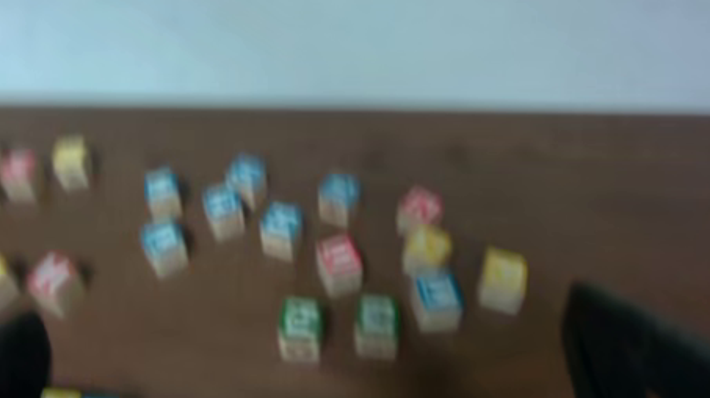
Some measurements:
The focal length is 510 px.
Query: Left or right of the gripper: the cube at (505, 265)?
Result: Right.
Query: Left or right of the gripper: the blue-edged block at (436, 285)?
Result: Right.
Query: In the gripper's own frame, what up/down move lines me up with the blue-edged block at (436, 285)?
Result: Down: 0.194 m.
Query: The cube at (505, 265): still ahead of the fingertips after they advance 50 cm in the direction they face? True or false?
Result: False.
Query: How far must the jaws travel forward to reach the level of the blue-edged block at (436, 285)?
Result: 0.254 m.
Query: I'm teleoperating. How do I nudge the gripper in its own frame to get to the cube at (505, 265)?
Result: Right: 0.176 m / down: 0.186 m / forward: 0.270 m.
